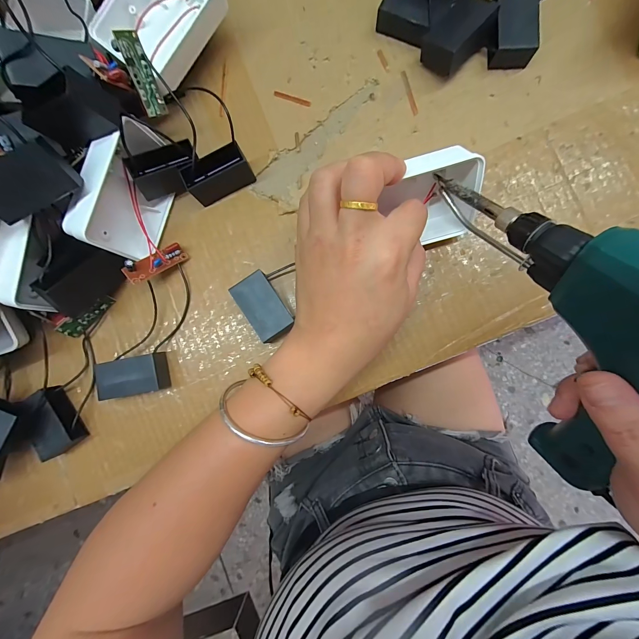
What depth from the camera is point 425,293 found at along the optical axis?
225 millimetres

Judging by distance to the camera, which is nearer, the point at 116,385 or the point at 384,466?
the point at 116,385

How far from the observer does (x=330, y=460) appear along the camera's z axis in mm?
382

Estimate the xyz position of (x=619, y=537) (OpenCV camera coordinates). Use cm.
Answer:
(16.7, 12.1, 16.5)

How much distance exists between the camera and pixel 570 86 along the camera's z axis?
224mm

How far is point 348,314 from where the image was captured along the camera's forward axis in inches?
6.62

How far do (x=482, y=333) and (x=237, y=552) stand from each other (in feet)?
3.824

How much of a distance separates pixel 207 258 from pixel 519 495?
415mm

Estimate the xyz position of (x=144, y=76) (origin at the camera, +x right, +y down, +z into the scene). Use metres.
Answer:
(-0.118, -0.164, 0.201)

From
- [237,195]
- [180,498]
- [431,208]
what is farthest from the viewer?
[237,195]

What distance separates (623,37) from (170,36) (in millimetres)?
336

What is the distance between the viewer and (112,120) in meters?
0.183

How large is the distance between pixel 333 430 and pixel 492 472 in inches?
7.61

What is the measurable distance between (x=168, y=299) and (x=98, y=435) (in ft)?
0.402

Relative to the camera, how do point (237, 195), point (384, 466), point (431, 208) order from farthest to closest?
point (384, 466) → point (237, 195) → point (431, 208)

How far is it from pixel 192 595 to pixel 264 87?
4.317 feet

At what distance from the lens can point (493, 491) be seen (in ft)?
1.026

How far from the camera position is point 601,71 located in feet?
0.735

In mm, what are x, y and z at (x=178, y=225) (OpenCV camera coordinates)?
(-115, -77, 243)

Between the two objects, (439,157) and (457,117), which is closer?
(439,157)

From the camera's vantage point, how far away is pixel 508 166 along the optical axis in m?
0.225

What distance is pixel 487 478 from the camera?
1.067 feet
